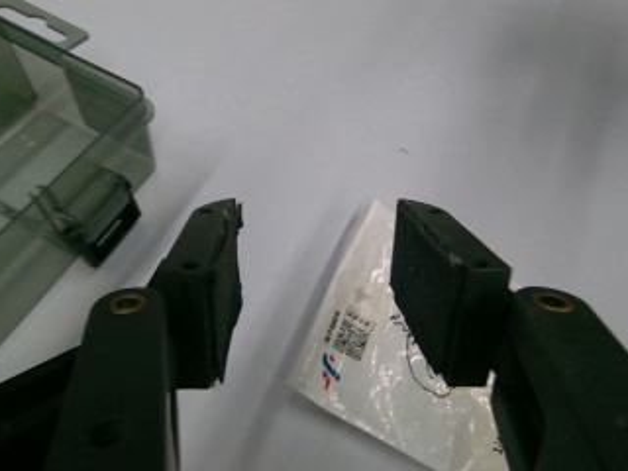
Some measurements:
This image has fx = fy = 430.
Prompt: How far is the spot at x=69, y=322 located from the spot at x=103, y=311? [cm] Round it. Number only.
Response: 9

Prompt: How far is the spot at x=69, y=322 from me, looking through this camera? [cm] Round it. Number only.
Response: 14

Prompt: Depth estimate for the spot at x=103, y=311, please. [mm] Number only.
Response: 67

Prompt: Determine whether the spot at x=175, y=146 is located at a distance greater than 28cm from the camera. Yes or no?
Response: No

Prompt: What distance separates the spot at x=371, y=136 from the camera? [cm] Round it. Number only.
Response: 20

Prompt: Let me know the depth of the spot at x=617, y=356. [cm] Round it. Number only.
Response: 6

